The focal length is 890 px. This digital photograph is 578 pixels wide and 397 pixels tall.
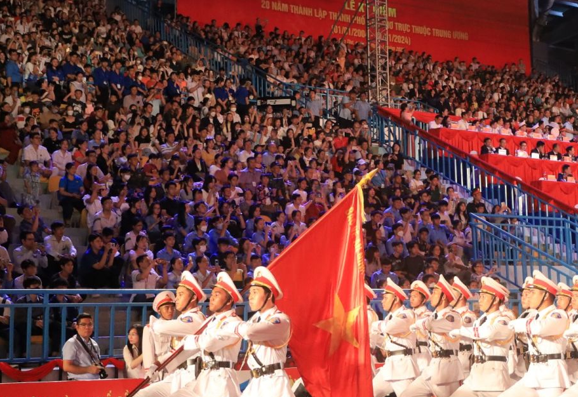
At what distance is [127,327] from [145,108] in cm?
687

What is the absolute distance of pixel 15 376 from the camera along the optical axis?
9984 mm

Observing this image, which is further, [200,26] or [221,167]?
[200,26]

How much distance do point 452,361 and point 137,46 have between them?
1418 centimetres

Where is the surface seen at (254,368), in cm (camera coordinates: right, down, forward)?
(-28, 137, 715)

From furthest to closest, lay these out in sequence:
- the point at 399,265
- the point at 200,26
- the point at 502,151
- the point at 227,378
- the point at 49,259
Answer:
the point at 200,26
the point at 502,151
the point at 399,265
the point at 49,259
the point at 227,378

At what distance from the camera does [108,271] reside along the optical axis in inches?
468

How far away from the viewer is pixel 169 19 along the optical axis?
25.4 metres

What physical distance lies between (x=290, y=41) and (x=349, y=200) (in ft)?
60.0

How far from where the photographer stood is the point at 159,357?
8.53m

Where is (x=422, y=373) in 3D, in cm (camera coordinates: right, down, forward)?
(143, 188, 938)

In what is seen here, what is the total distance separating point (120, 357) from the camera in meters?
11.1

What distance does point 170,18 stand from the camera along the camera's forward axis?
25.5m

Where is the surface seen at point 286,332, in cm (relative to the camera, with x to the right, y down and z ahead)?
(-2, 107, 711)

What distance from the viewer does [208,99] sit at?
60.8 feet

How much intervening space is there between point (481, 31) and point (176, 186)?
19.9m

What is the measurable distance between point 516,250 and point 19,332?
917cm

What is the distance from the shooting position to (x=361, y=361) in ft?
25.5

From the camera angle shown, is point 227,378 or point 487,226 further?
point 487,226

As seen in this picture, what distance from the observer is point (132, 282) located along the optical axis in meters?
11.9

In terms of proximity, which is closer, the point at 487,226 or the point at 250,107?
the point at 487,226

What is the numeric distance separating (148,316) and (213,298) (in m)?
3.95

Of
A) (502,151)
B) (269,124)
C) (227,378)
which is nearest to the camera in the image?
(227,378)
